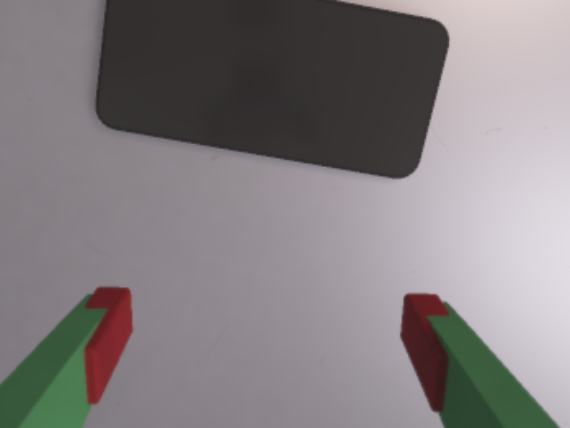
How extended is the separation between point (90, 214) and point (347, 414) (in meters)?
0.18

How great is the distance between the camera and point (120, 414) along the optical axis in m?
0.31

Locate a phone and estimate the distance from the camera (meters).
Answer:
(267, 71), 0.251 meters

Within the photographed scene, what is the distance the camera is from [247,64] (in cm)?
24.9

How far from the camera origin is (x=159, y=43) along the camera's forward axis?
9.64 inches

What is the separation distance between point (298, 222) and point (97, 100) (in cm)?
11.3

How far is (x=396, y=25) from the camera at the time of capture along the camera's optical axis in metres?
0.25

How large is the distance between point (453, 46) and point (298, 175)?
0.10 m

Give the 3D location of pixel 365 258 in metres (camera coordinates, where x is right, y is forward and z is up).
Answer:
(0.041, 0.288, -0.023)

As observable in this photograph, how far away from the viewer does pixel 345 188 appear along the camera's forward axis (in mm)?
277

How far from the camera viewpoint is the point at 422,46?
0.822 ft

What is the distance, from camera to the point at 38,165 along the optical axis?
0.27 meters

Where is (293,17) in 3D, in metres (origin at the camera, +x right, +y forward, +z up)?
(0.004, 0.244, 0.088)

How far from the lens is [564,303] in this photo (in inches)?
11.80
